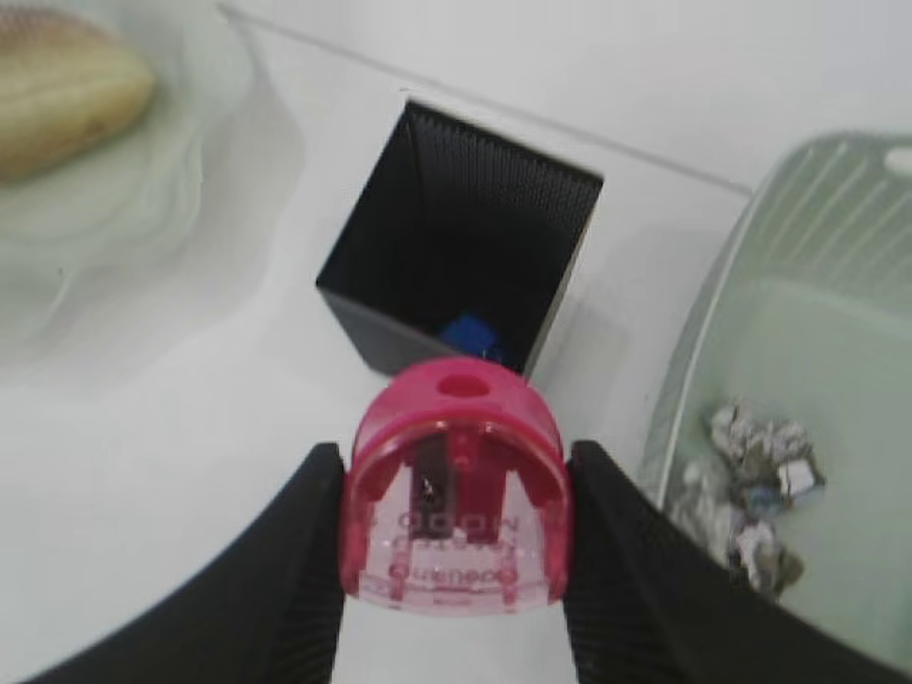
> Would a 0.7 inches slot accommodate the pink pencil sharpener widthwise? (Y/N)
N
